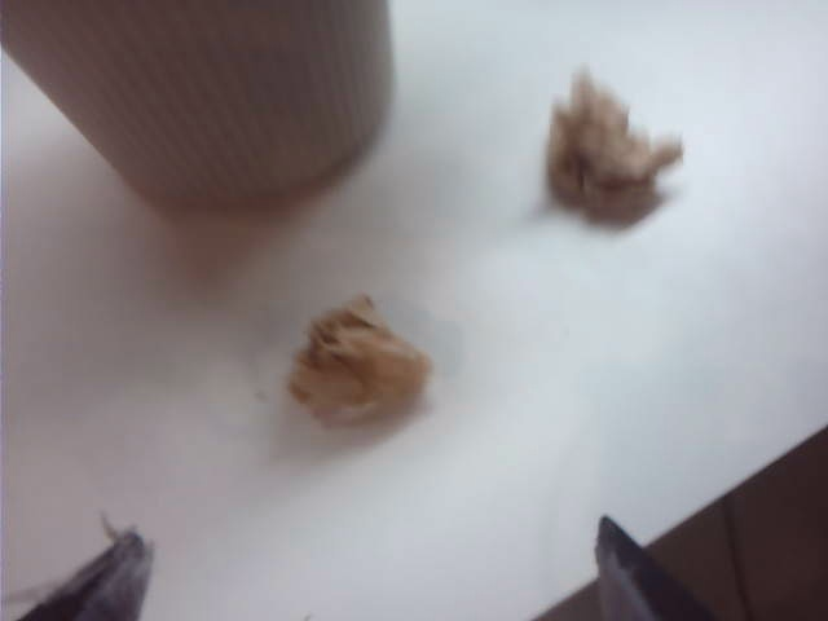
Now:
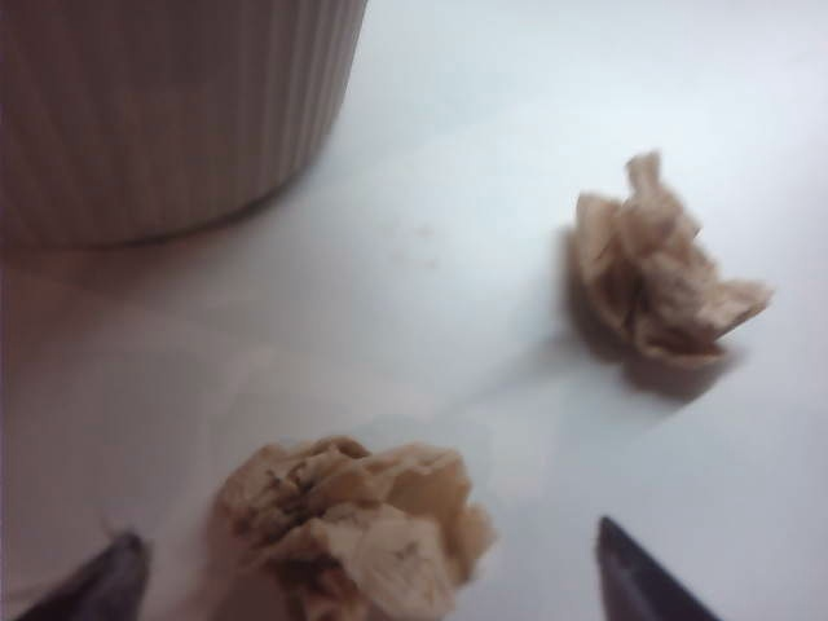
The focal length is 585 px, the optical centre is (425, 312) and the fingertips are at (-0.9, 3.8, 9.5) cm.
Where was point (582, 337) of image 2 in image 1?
[557, 200]
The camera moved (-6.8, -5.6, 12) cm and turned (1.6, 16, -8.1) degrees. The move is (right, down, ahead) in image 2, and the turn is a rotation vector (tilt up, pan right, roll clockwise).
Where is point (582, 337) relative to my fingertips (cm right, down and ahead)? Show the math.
In image 1: (557, 200)
Lens distortion: small
With the camera's turn undone = (557, 200) rotated by (-1.6, -16, 8.1) degrees = (405, 227)
Parallax in x = 405 − 582 = -177 px
Pixels from centre = 405 − 425 = -20 px
Depth = (focal length × move right − pixels from centre × move ahead) ÷ parallax = (585 × (-6.8) − (-20) × 12) ÷ (-177) = (-3978 − (-240)) ÷ (-177) = -3738 ÷ (-177) = 21.1 cm
Right of the camera = (x − centre x) × depth ÷ focal length = (582 − 425) × 21.1 ÷ 585 = 5.7 cm
Down from the camera = (y − centre y) × depth ÷ focal length = (337 − 312) × 21.1 ÷ 585 = 0.9 cm
From the fingertips = (right, down, depth) − fingertips = (5.7, 0.9, 21.1) − (-0.9, 3.8, 9.5) = (6.6, -2.9, 11.6) cm
Between the fingers? no
